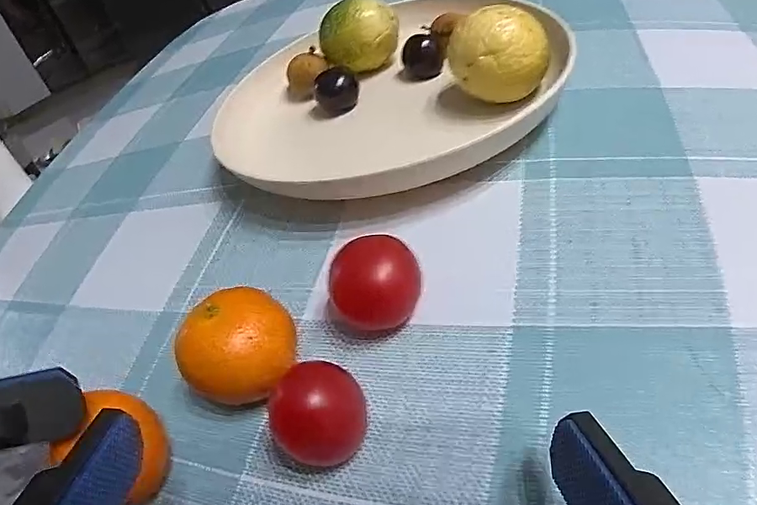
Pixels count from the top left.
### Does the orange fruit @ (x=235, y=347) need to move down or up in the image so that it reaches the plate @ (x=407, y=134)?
up

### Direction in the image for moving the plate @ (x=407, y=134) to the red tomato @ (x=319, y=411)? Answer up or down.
down

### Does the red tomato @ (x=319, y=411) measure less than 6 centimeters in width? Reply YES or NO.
YES

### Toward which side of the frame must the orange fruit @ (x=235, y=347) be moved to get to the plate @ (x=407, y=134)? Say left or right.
right

